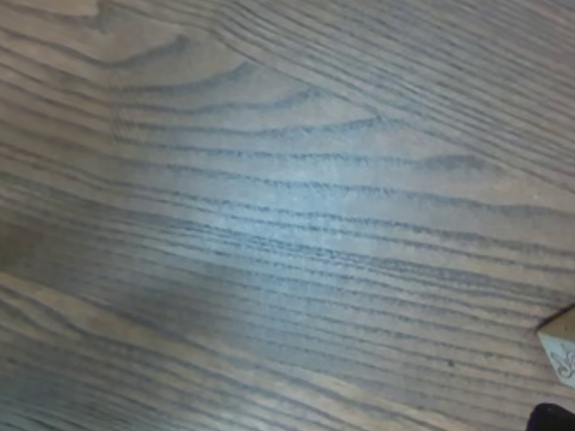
From the look of it, point (394,168) is 0.263 m from the camera.
Point (463,180) and point (247,12) are 0.124 m apart.
Measured from the camera, point (463,180) is 0.271 m away.
The depth of point (247,12) is 0.248 m.
From the viewpoint of this photo, point (249,114) is 0.248 m away.
The image puts point (37,387) at a depth of 0.224 m.
From the viewpoint of this photo, point (116,157) is 0.233 m away.
Seen from the camera, point (574,395) lies at a depth of 0.285 m.
